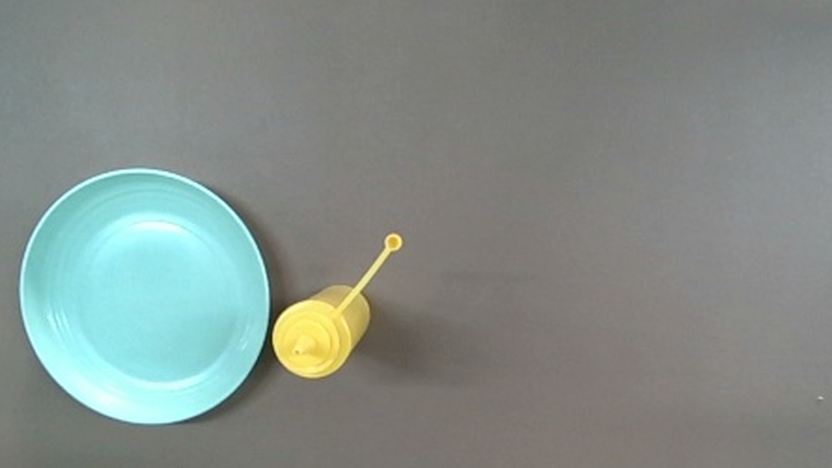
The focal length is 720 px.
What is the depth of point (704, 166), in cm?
55.2
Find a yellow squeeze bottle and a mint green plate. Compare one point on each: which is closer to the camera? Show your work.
Yellow squeeze bottle: at (316, 330), depth ≈ 42.8 cm
Mint green plate: at (142, 275), depth ≈ 57.7 cm
Comparison: 42.8 < 57.7
Closer: yellow squeeze bottle
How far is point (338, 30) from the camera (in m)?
0.551
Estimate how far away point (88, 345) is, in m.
0.583
